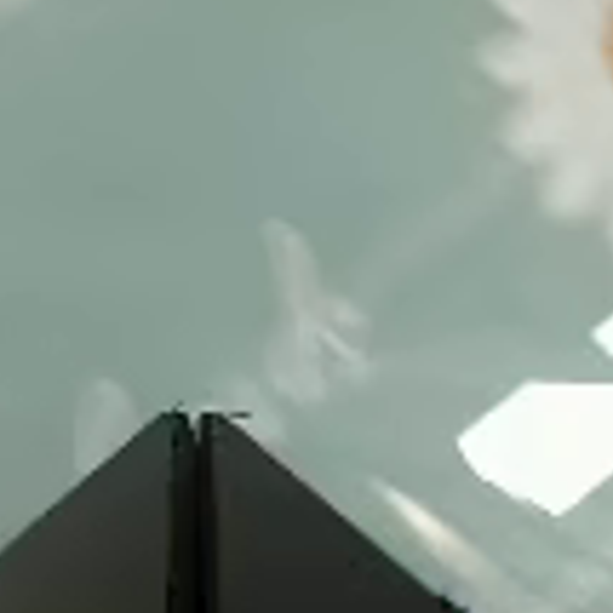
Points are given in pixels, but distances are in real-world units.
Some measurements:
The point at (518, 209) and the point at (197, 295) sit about 10 cm from each other.
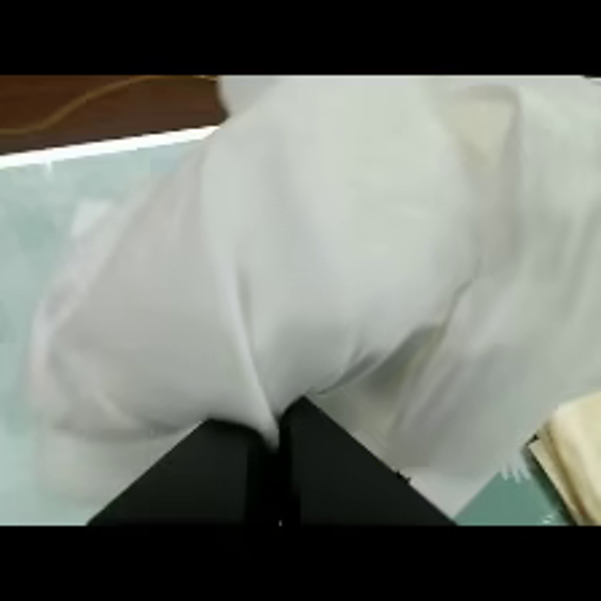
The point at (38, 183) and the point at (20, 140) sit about 6 cm from each other.
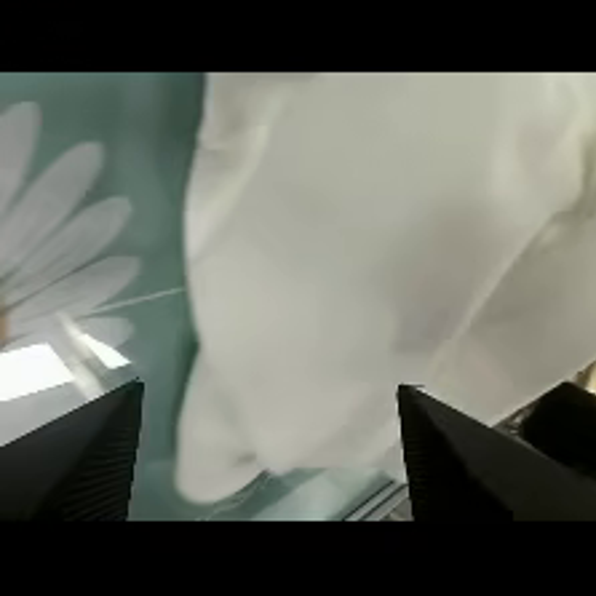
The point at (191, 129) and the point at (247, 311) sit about 8 cm from each other.
